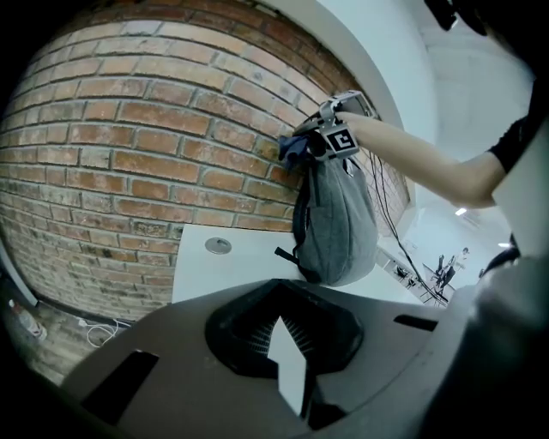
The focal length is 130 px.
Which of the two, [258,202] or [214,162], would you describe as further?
[258,202]

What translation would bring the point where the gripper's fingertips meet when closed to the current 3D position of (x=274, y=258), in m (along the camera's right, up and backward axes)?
(-0.014, -0.058, -0.233)

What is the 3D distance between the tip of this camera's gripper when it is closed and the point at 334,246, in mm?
183

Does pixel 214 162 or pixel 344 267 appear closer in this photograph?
pixel 344 267

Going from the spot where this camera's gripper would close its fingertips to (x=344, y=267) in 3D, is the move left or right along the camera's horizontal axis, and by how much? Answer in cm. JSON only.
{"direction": "right", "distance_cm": 13.4}

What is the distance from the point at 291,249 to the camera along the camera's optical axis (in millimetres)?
409

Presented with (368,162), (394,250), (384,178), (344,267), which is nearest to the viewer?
(344,267)

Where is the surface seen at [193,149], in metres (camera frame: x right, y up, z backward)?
(-0.199, 0.162, -0.255)

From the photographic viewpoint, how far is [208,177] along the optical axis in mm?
303

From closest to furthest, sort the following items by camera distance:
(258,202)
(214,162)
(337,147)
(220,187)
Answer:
1. (337,147)
2. (214,162)
3. (220,187)
4. (258,202)

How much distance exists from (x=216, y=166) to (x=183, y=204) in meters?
0.14

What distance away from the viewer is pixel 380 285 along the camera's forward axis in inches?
14.63

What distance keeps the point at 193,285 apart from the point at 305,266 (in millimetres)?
238

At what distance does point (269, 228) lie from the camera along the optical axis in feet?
1.55

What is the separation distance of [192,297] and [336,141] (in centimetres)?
37.3

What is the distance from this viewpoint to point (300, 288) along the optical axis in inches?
3.44

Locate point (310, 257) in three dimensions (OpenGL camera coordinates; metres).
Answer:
(0.076, -0.093, -0.286)

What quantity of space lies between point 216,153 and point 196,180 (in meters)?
0.09

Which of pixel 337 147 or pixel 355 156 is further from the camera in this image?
pixel 355 156

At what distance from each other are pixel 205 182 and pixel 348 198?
369 mm

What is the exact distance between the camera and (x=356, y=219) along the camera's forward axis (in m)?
0.28

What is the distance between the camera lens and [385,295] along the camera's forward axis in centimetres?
32.6

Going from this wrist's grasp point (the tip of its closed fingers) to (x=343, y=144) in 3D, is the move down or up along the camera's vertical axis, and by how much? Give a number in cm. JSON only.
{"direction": "up", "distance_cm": 19.4}

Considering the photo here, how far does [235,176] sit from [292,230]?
0.28 meters

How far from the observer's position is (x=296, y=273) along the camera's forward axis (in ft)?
1.03

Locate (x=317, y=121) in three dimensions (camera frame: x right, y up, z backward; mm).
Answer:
(91, 216, -242)

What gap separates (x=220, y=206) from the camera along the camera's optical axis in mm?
351
